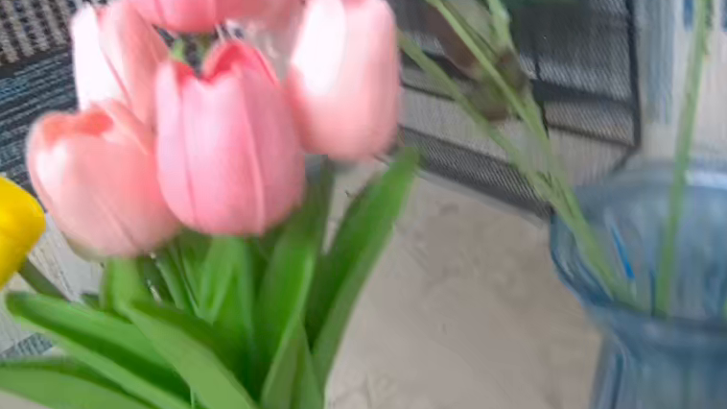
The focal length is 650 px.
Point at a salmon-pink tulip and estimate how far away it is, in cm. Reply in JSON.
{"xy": [234, 167], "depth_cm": 15.7}
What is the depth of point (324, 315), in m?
0.22
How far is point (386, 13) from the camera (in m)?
0.18
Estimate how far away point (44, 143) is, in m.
0.16
